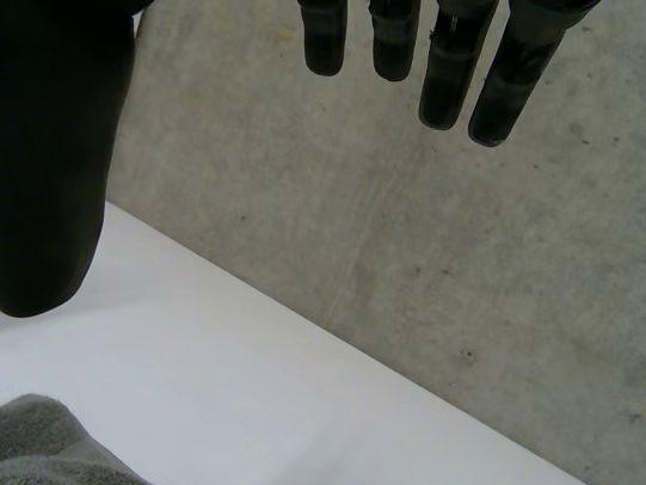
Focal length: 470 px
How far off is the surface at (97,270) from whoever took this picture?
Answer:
~65.5cm
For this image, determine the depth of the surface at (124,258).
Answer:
~72.2cm
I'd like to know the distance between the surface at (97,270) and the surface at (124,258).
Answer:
~7.0cm
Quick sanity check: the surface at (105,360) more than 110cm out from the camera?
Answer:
No
